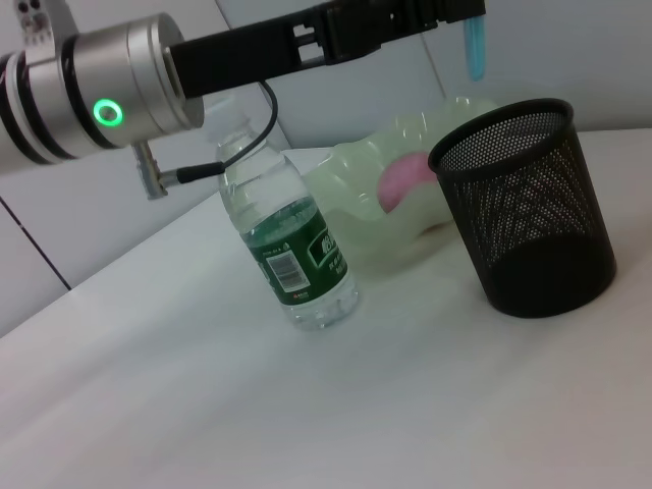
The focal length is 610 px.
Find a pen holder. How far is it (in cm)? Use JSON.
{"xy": [512, 173], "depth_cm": 32.3}
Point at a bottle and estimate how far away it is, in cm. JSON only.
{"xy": [275, 214], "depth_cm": 42.0}
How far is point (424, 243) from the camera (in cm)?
50.9
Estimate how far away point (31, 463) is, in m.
0.488
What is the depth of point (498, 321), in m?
0.380
